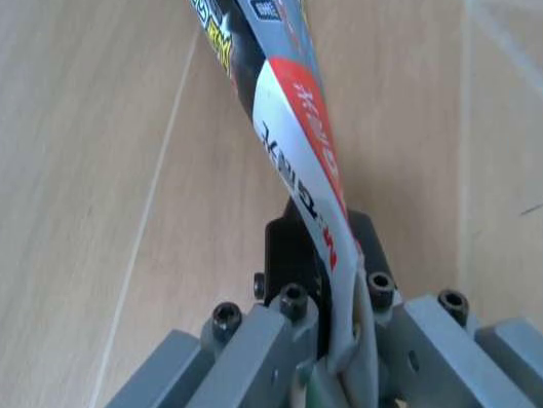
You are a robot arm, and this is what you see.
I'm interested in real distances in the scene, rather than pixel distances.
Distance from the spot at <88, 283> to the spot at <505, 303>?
approx 6.9 inches
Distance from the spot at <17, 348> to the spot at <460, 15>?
approx 9.5 inches
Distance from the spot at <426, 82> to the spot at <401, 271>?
approx 2.9 inches
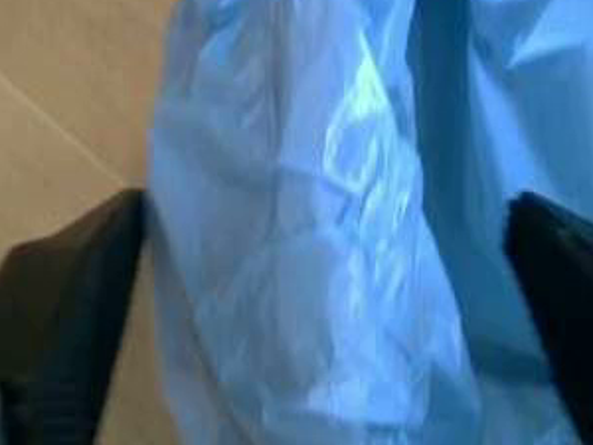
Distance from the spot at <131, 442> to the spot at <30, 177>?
approx 4.7 inches
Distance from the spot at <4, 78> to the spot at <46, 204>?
approx 2.4 inches
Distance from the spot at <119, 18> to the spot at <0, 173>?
approx 3.6 inches
